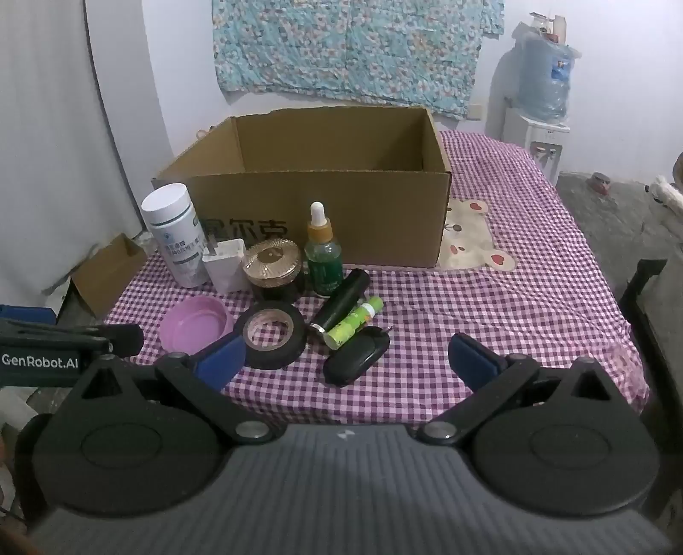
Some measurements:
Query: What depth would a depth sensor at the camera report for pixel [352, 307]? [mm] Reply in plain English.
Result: Roughly 296 millimeters.
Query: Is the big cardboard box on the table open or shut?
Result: Open at the top
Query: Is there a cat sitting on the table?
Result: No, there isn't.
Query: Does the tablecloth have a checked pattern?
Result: Yes, the tablecloth is checked.
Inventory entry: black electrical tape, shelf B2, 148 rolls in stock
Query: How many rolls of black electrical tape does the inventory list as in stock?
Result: The inventory lists 148 rolls in stock.
